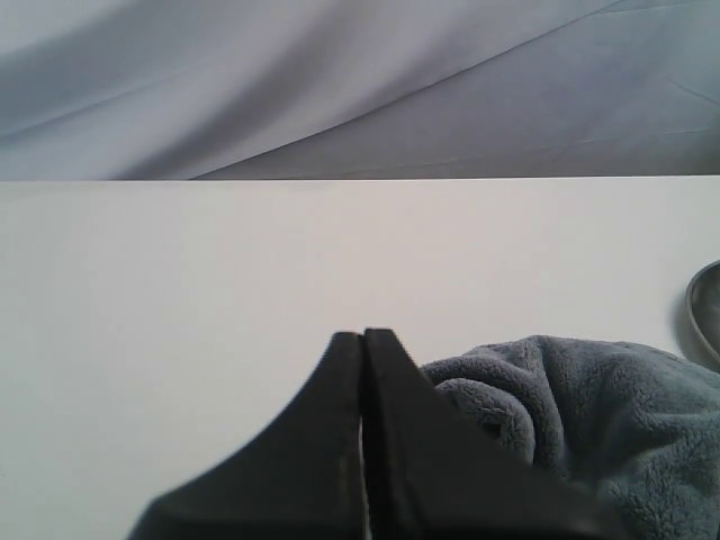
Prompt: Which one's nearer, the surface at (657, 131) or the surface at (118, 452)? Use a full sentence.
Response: In this photo, of the surface at (657, 131) and the surface at (118, 452), the one closer to the camera is the surface at (118, 452).

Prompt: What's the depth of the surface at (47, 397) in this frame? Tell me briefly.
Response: The surface at (47, 397) is at a depth of 38.4 cm.

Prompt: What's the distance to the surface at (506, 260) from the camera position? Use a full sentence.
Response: The surface at (506, 260) lies at roughly 52.5 cm from the camera.

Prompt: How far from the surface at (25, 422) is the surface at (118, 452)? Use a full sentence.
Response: Going straight from the surface at (118, 452) to the surface at (25, 422) covers 7.4 cm.

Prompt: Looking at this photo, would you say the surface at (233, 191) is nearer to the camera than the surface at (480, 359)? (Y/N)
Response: N

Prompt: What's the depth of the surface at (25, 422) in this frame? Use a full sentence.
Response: The range from the camera to the surface at (25, 422) is 36.6 cm.

